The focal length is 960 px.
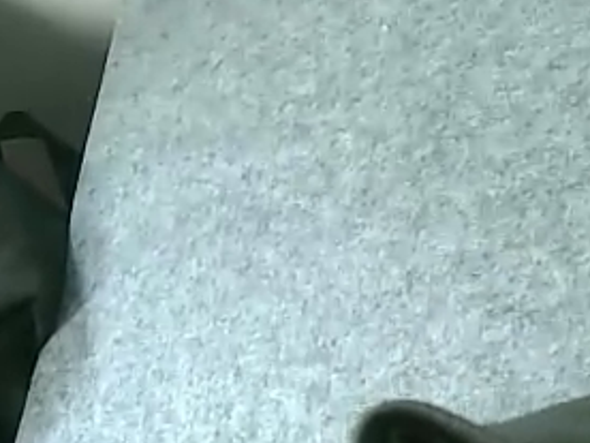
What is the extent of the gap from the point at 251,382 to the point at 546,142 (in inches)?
5.93

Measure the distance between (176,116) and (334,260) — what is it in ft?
0.501

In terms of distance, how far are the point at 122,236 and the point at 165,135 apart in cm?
5.5

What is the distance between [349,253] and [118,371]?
0.134 m

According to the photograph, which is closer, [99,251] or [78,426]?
[78,426]

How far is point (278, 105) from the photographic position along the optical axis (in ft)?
1.481

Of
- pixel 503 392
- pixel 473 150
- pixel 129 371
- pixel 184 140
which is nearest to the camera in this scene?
pixel 503 392

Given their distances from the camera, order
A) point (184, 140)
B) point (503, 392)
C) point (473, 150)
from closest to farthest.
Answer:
point (503, 392) < point (473, 150) < point (184, 140)

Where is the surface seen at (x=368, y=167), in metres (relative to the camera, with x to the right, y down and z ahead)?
(0.030, -0.022, 0.395)

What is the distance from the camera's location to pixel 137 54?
1.809 feet

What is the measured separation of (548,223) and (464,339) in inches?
1.93

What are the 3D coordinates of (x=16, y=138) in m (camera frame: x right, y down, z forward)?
(-0.207, -0.061, 0.777)

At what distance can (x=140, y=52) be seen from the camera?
1.807 ft

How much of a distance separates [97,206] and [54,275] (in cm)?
4.2

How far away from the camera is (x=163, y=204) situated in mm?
481

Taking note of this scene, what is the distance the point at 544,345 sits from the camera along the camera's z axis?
30.5 centimetres

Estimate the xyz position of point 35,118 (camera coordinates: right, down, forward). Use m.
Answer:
(-0.197, -0.077, 0.793)

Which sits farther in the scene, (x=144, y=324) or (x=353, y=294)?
(x=144, y=324)

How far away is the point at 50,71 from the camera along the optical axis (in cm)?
74.5

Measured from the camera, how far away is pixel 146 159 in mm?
506

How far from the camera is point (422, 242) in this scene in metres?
0.359

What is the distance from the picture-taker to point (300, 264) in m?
0.399
